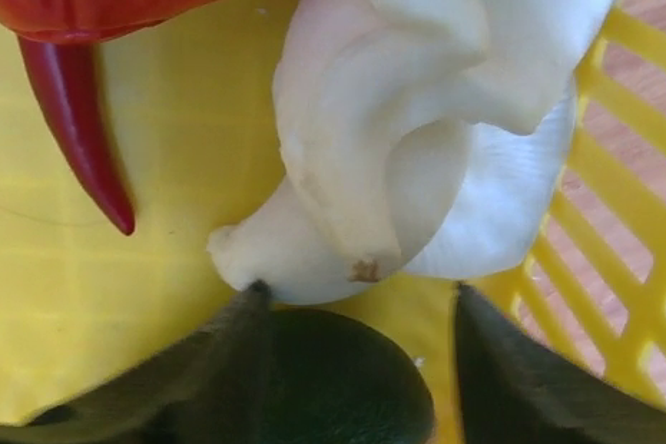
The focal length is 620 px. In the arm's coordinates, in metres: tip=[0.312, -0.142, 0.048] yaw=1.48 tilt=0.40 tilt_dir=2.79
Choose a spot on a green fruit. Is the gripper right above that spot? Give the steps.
Green fruit: pixel (348, 411)
Where the gripper would land: (360, 292)
Error right in the picture: about -0.003 m
Error up in the picture: about -0.028 m
Picture right, in the arm's axes = (cos(yaw), sin(yaw)) = (cos(1.48), sin(1.48)) = (0.091, 0.996)
Picture up, in the arm's axes = (-sin(yaw), cos(yaw)) = (-0.996, 0.091)
Move = error right * picture right + error up * picture up = -0.003 * (0.091, 0.996) + (-0.028) * (-0.996, 0.091) = (0.028, -0.006) m
New position = tip + move = (0.312, -0.142) + (0.028, -0.006) = (0.340, -0.148) m
Distance to move = sqrt(0.028^2 + (-0.006)^2) = 0.029 m
Lined up (within 0.02 m)? 0.029 >= 0.02, so no
